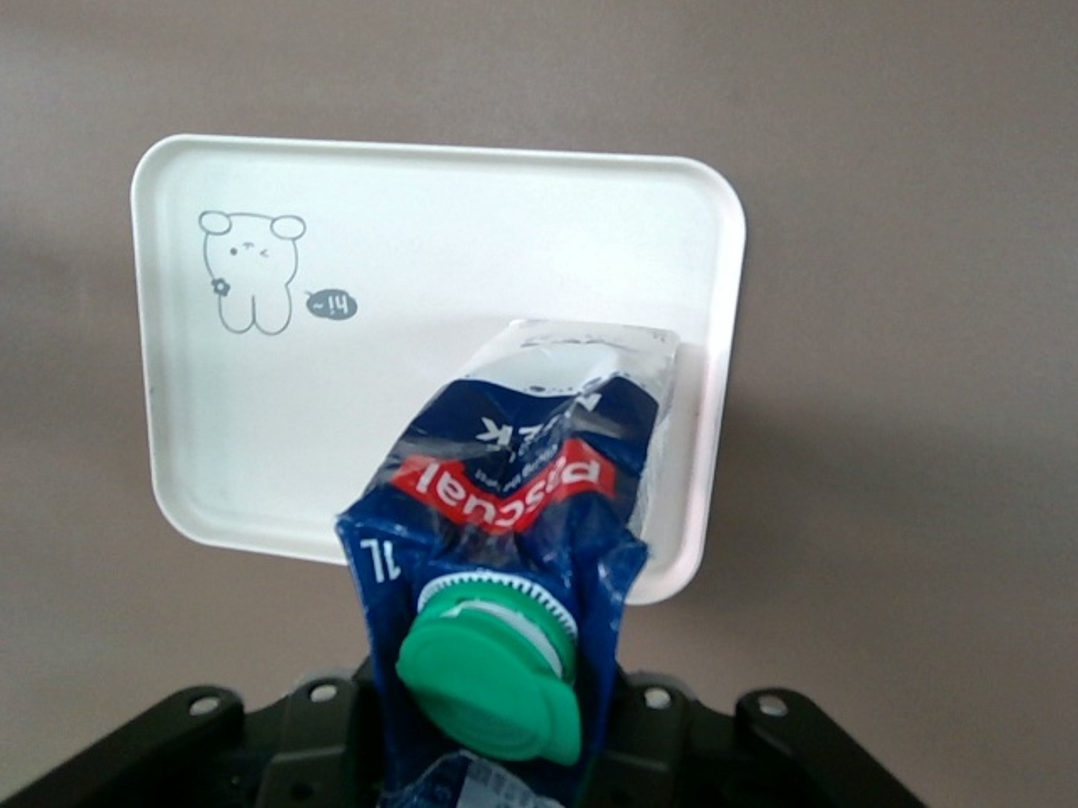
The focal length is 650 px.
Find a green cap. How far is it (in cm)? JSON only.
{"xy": [489, 655], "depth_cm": 10.8}
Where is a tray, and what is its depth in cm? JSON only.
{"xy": [324, 281], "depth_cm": 34.1}
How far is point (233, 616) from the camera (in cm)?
39.4
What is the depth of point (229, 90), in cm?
32.7
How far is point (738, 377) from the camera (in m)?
0.319
